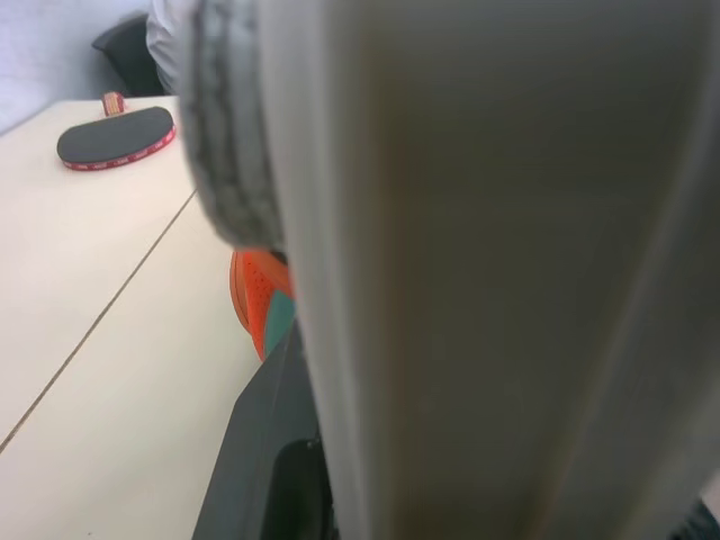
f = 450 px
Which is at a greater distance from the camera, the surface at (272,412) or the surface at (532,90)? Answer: the surface at (272,412)
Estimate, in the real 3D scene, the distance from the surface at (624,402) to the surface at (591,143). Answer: roughly 0.032m
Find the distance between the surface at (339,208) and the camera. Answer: roughly 0.049m
